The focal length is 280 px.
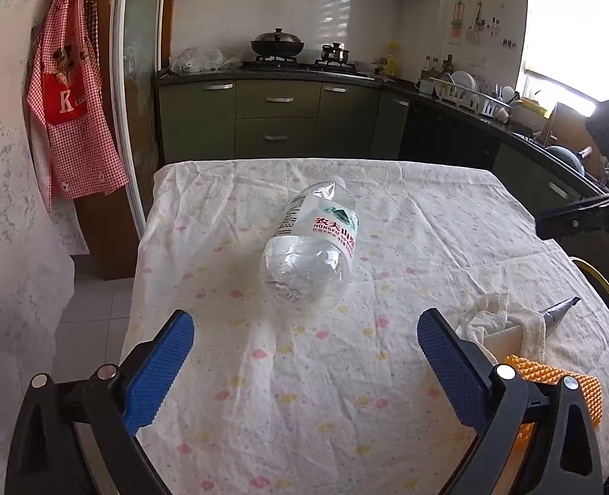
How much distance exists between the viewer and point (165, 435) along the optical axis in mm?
121

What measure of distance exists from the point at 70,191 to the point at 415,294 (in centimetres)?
99.0

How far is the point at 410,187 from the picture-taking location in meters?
0.40

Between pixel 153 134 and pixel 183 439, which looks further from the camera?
pixel 153 134

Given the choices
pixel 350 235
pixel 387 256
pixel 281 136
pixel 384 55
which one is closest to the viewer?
pixel 350 235

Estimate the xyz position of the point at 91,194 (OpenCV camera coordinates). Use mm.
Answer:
(-744, -179, 745)

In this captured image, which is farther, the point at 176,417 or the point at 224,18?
the point at 224,18

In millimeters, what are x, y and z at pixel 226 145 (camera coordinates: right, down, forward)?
(-422, -549, 1390)

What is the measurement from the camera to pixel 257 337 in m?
0.19

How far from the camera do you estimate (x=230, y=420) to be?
0.453ft

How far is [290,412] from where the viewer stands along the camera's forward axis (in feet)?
0.49

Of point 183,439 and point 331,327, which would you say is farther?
point 331,327

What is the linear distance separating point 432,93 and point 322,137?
0.75m

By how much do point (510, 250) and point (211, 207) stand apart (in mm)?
394

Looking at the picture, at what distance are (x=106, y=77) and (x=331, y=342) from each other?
0.87 metres

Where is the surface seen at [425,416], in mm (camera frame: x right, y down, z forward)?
(81, 115, 148)

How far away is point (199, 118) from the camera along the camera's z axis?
124.7 centimetres

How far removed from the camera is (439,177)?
1.412 ft

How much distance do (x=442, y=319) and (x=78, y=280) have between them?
1.43 m

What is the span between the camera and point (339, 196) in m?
0.26

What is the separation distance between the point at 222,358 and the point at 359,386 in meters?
0.09

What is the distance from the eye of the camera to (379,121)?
60.82 inches

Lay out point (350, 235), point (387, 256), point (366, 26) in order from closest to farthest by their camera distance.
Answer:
point (350, 235)
point (387, 256)
point (366, 26)
